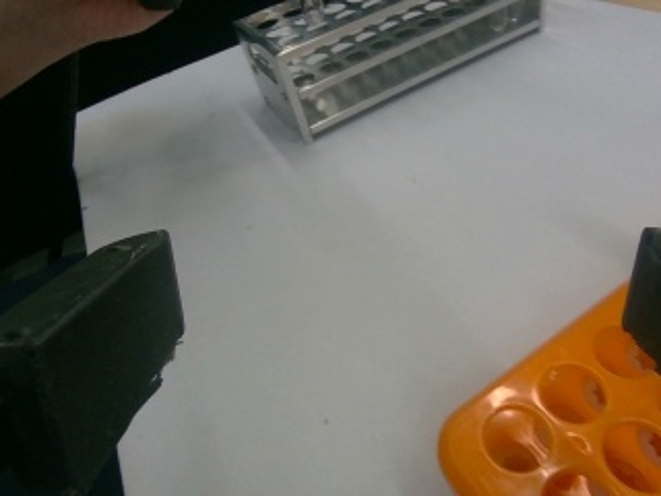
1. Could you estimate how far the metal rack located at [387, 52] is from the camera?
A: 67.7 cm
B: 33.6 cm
B
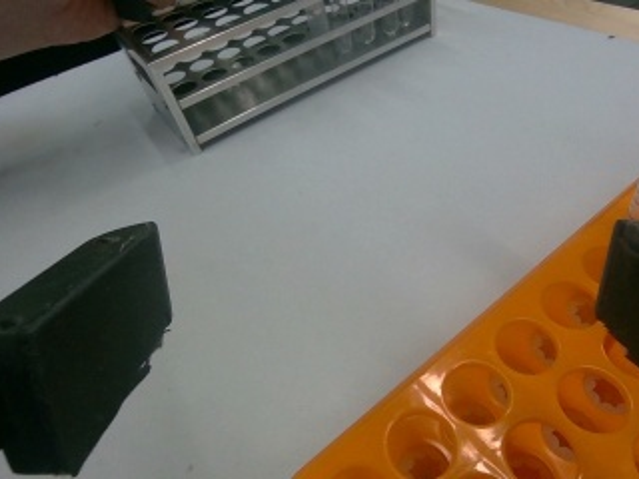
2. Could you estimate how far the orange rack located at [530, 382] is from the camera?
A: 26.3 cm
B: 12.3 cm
B
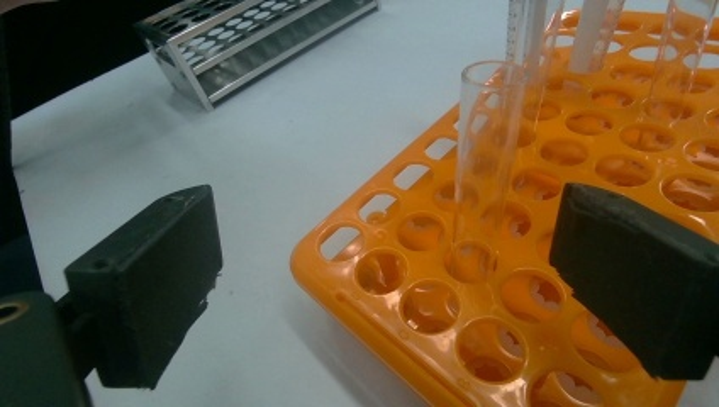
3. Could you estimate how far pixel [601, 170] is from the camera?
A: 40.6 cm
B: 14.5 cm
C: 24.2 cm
B
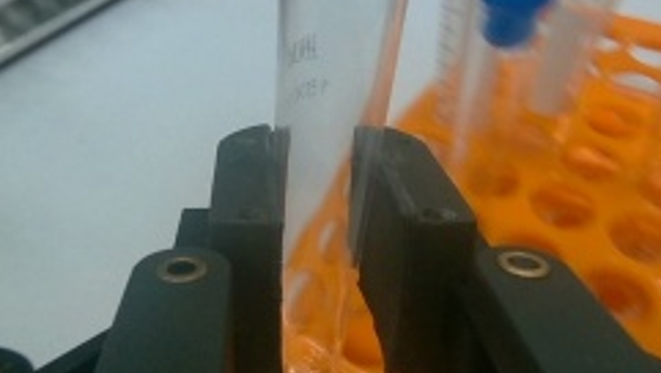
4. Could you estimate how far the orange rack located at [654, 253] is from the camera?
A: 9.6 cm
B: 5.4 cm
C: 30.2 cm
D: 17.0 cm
D
